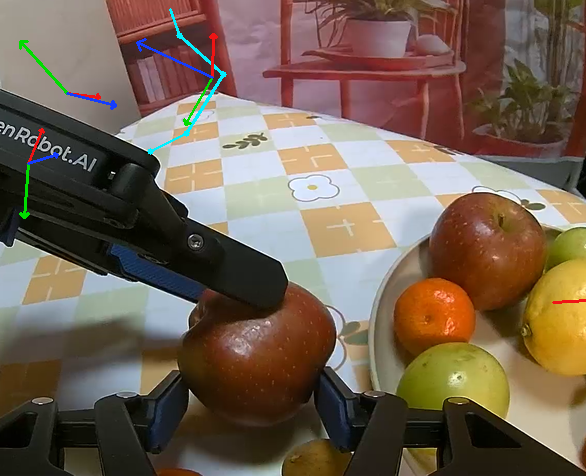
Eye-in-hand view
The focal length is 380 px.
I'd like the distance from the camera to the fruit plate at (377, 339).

The fruit plate at (377, 339) is at a depth of 16.9 cm.

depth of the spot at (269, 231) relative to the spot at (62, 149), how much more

Depth-wise, the spot at (269, 231) exceeds the spot at (62, 149) by 19.4 cm.

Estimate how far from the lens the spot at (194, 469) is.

The image puts the spot at (194, 469) at a depth of 14.5 cm.

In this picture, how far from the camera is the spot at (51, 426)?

The depth at the spot at (51, 426) is 6.3 cm.

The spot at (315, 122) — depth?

The depth of the spot at (315, 122) is 42.7 cm.

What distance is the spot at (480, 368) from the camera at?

The range from the camera to the spot at (480, 368) is 12.6 cm.

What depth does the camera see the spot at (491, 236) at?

In this image, the depth of the spot at (491, 236) is roughly 16.8 cm.

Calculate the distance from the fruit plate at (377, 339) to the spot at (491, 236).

A straight line from the fruit plate at (377, 339) to the spot at (491, 236) would be 7.4 cm long.

